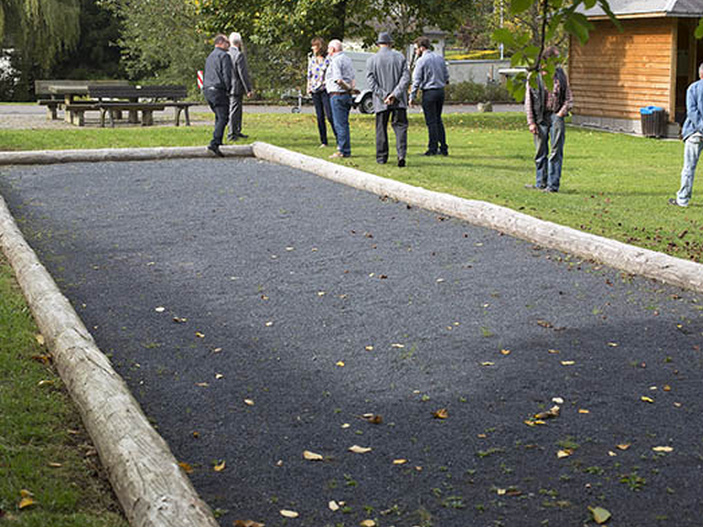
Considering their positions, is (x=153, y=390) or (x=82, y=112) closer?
(x=153, y=390)

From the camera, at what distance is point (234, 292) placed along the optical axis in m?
7.97

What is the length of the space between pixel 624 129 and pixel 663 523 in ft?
72.3

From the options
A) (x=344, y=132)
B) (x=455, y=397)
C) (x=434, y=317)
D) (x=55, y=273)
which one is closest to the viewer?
(x=455, y=397)

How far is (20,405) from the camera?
519cm

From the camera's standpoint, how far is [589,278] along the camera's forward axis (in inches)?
328

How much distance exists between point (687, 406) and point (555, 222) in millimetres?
5339

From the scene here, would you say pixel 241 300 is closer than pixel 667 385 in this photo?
No

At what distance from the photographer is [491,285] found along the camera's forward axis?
8.15 m

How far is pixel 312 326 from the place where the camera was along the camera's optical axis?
700 centimetres

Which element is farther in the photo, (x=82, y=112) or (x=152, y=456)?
(x=82, y=112)

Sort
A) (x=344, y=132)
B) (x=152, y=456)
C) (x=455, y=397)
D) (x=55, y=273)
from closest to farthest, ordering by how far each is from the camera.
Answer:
(x=152, y=456) < (x=455, y=397) < (x=55, y=273) < (x=344, y=132)

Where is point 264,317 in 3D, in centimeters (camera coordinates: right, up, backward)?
(-65, -41, -722)

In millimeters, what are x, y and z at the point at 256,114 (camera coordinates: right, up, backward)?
(-2778, 4324, -28161)

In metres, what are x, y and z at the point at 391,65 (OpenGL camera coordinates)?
(0.62, 3.03, -14.76)

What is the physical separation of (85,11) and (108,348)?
43.3 m

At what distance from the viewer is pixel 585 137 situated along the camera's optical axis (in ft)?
75.1

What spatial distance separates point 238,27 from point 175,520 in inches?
921

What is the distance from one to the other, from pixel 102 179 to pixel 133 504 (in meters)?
11.3

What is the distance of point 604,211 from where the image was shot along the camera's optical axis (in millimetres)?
11511

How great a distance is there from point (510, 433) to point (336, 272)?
386 cm

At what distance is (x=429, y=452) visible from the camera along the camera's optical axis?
4.79m

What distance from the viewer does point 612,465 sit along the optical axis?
182 inches
